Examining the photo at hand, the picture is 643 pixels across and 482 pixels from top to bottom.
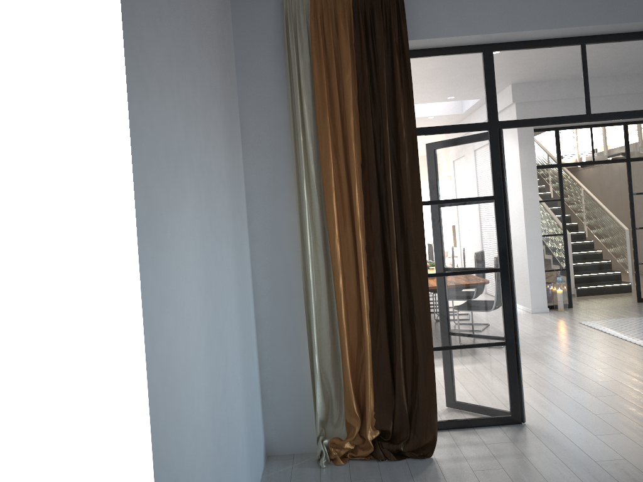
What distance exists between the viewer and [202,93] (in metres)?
2.55

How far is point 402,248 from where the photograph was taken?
3.62 m

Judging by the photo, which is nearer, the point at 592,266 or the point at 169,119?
the point at 169,119

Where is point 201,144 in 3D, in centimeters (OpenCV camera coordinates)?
(-52, -36, 244)

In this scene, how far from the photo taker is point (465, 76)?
3.95 meters

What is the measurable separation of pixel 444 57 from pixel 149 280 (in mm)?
3050

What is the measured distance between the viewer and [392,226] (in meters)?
3.57

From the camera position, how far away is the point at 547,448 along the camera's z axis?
11.5ft

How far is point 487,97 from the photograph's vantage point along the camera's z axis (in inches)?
155

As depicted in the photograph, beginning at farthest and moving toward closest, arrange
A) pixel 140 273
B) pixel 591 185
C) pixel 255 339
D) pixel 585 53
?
1. pixel 591 185
2. pixel 585 53
3. pixel 255 339
4. pixel 140 273

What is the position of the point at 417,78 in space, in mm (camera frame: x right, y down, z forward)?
(684, -1053, 3950)

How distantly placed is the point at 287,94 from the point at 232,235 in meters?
1.18

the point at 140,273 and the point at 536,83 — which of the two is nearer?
the point at 140,273

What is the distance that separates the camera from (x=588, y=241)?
1043cm

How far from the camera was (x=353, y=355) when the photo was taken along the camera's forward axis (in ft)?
11.9

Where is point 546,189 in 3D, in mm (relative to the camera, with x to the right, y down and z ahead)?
(3359, -546, 8307)

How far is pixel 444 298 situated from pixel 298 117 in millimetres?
1624

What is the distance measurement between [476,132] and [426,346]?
155 cm

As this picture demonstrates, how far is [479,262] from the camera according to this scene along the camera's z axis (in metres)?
3.95

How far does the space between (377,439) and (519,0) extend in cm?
306

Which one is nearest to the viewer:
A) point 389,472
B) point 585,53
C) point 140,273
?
point 140,273

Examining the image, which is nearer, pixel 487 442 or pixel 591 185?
pixel 487 442

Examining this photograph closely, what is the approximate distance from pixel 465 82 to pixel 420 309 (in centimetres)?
165
